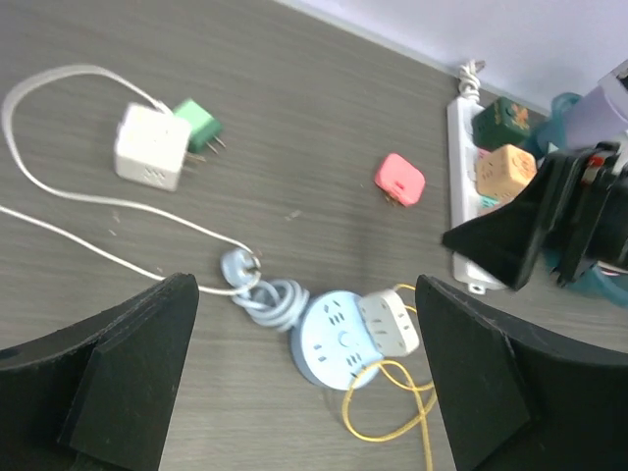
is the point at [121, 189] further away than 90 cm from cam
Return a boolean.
false
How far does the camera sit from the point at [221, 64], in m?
0.477 m
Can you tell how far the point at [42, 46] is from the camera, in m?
0.392 m
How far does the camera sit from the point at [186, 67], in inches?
17.9 in
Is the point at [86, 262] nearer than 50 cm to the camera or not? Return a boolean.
true
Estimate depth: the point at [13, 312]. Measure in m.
0.314 m
